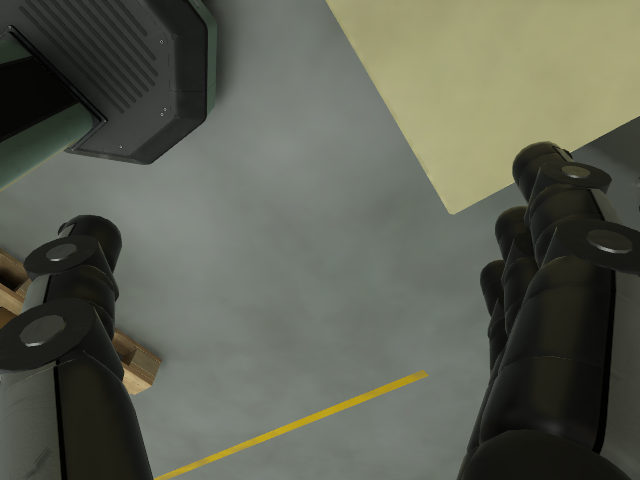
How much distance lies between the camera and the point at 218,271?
5.025 ft

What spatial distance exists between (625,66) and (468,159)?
0.121m

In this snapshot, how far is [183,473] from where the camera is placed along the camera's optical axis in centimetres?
248.2

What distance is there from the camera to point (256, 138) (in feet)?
4.015

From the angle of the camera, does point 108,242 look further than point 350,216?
No

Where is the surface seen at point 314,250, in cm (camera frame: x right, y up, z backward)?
(-2.1, -4.1, -147.7)

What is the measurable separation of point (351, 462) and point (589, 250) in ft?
9.011

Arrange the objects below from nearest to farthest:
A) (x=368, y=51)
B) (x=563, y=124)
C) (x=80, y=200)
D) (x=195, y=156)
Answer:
(x=368, y=51) → (x=563, y=124) → (x=195, y=156) → (x=80, y=200)

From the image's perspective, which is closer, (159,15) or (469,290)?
(159,15)

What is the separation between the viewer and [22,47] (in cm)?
82.4

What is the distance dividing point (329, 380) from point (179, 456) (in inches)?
46.83

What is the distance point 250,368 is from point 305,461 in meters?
0.964

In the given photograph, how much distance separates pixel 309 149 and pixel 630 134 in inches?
32.43

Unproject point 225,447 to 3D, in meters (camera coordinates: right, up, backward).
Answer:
(-0.572, -1.257, -2.302)

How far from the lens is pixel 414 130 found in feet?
0.986

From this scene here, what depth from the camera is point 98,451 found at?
6.3 centimetres

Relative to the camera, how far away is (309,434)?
2227 millimetres

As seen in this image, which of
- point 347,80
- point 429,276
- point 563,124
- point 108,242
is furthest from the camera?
point 429,276

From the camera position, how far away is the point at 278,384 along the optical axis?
76.96 inches

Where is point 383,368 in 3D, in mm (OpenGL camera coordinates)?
(315, -638, -1888)

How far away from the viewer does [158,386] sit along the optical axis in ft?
6.417

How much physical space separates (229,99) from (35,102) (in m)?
0.507

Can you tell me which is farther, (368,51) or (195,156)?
(195,156)
